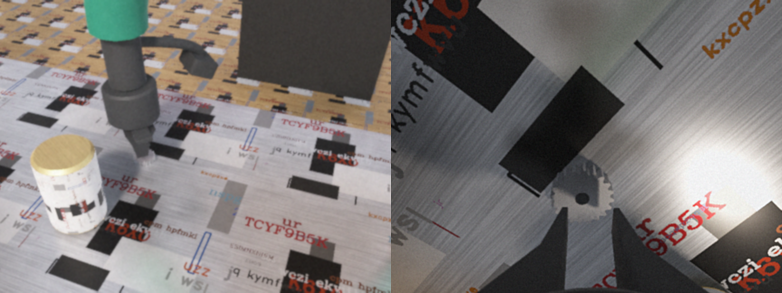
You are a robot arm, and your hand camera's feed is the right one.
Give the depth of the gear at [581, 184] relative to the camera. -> The gear at [581, 184] sits about 14.6 centimetres away.
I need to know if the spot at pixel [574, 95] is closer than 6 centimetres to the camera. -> No.
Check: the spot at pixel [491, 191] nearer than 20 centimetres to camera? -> Yes.
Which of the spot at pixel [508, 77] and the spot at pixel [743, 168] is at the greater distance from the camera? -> The spot at pixel [743, 168].
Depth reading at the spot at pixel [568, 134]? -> The spot at pixel [568, 134] sits about 14.4 centimetres away.
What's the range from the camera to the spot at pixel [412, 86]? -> 13.1 centimetres or so.
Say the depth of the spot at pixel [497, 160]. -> It's about 14.8 centimetres away.
